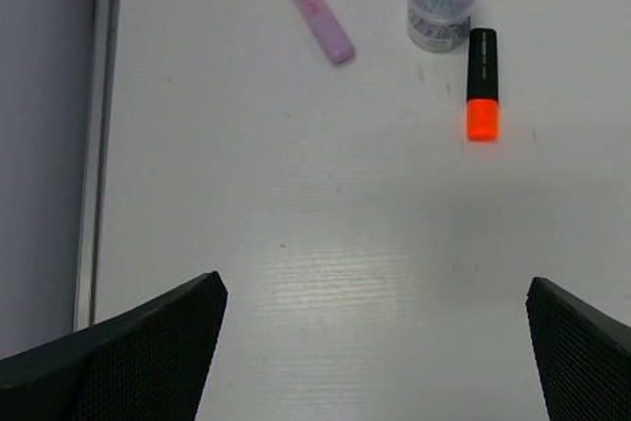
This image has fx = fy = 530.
Which horizontal side of the robot's hand does the pink highlighter near (329, 31) occupy in the photo?
=> Left.
Which way must the orange-ended highlighter near (482, 95) move to reach the pink highlighter near (329, 31), left or right?
=> Left.
On screen, must the pink highlighter near (329, 31) move down or up to reach the orange-ended highlighter near (482, 95)?
=> Down.
